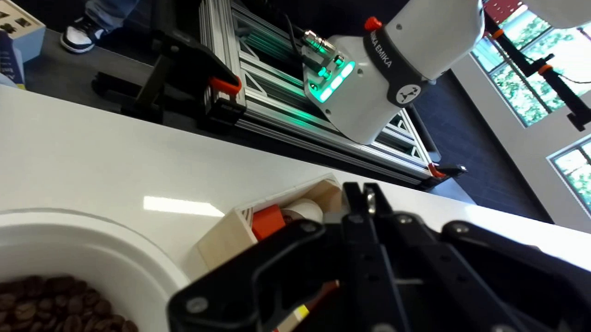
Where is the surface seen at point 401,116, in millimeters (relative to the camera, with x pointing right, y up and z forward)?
(229, 112, 751)

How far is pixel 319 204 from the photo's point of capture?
0.337m

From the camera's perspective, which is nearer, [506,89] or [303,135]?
[303,135]

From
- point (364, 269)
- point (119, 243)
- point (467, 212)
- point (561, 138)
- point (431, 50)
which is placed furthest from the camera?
point (561, 138)

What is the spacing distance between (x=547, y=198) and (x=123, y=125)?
4.984m

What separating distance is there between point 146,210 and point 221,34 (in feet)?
0.987

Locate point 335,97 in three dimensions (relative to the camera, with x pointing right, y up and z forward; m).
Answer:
(0.057, 0.107, 0.513)

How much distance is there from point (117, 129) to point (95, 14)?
1.373 meters

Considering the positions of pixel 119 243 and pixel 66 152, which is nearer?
pixel 119 243

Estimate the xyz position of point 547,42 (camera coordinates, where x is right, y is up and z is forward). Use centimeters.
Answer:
(305.9, 153.0, 415.3)

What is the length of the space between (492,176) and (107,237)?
4369mm

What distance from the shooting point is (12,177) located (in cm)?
21.7

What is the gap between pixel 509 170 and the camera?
14.663 feet

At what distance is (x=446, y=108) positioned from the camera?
171.02 inches

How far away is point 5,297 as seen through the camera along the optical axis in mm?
166

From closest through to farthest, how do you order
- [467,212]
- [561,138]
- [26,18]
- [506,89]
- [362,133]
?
[362,133] < [467,212] < [26,18] < [561,138] < [506,89]

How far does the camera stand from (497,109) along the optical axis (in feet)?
15.286

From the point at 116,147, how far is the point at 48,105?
0.056 metres

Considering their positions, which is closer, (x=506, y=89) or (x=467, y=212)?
(x=467, y=212)

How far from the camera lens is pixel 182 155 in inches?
12.25

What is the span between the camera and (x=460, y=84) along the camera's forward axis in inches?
201.78

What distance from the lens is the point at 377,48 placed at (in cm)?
47.9

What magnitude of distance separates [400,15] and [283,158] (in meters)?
0.277
